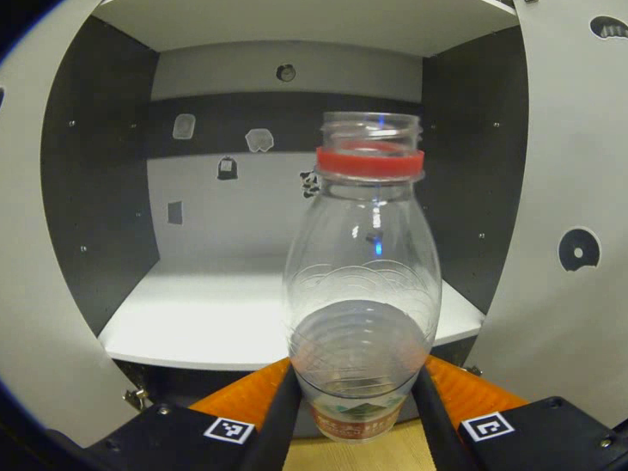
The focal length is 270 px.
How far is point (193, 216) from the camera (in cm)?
42.1
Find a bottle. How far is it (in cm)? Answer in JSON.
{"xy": [360, 276], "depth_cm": 8.0}
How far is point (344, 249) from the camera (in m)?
0.079
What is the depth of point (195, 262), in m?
0.429
